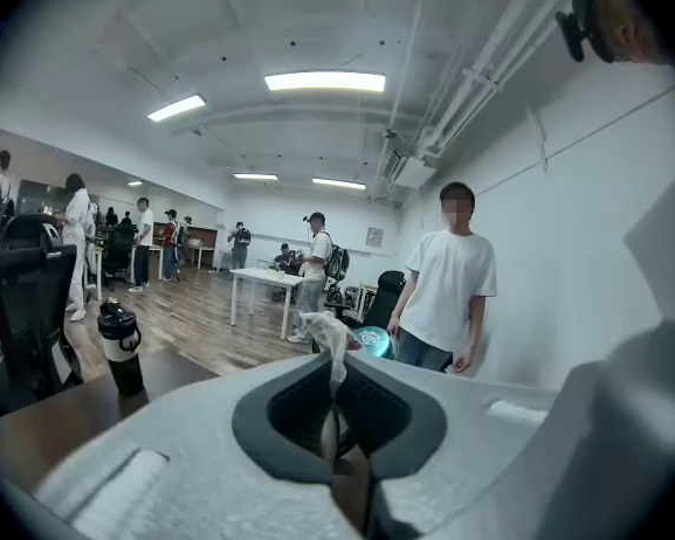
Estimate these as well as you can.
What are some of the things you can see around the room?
People, office chairs, white table, ceiling lights, backpack
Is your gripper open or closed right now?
It is closed, pinching a pale, crinkled plastic-looking item.
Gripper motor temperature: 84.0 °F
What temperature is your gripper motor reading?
My gripper motor is reading 84.0 °F.
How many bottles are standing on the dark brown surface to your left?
There is one bottle on it.
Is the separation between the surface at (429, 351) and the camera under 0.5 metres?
no
